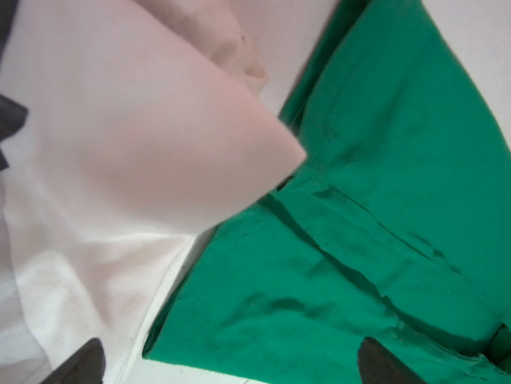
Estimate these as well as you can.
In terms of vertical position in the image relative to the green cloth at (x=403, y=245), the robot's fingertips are further down.
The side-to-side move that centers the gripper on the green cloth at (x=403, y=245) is 5.3 inches to the right.
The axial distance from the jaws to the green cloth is 4.0 inches.
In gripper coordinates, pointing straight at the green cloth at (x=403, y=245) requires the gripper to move down.
